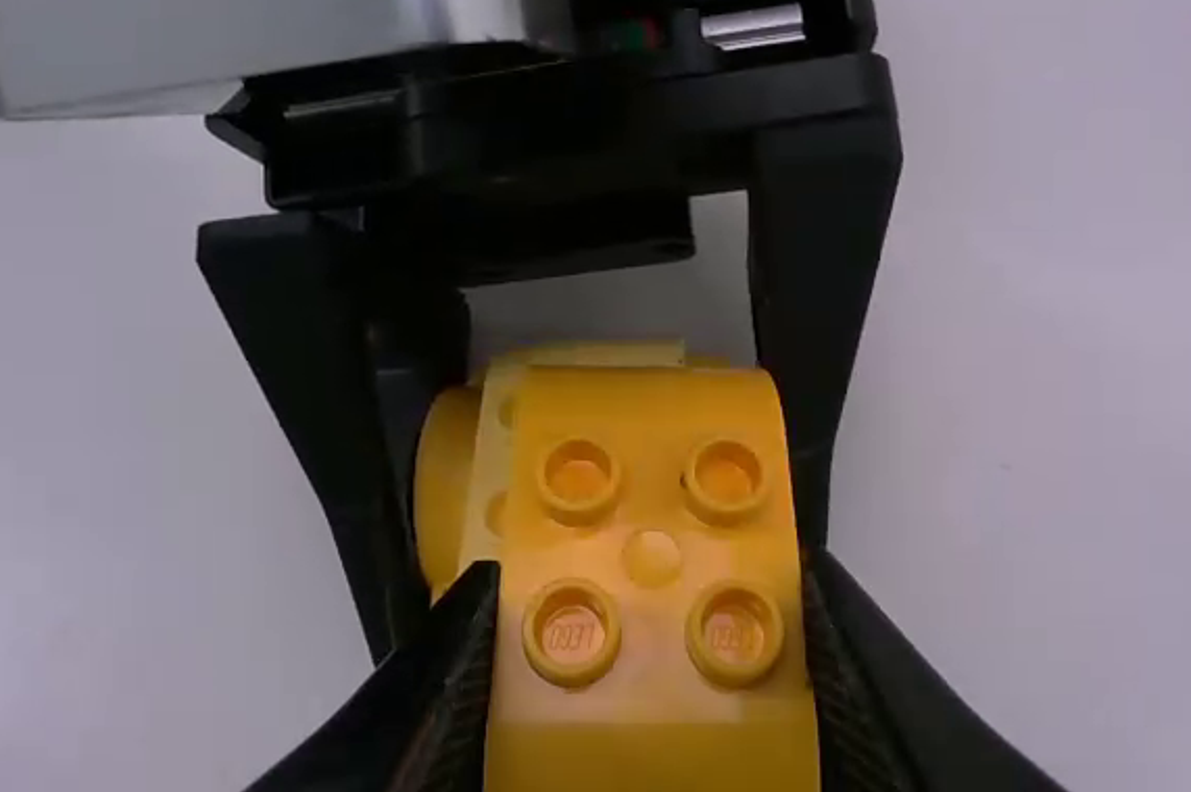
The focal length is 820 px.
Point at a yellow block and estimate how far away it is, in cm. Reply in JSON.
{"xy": [649, 659], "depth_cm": 8.1}
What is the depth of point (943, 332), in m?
0.186
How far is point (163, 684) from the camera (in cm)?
14.2
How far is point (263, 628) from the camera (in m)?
0.148
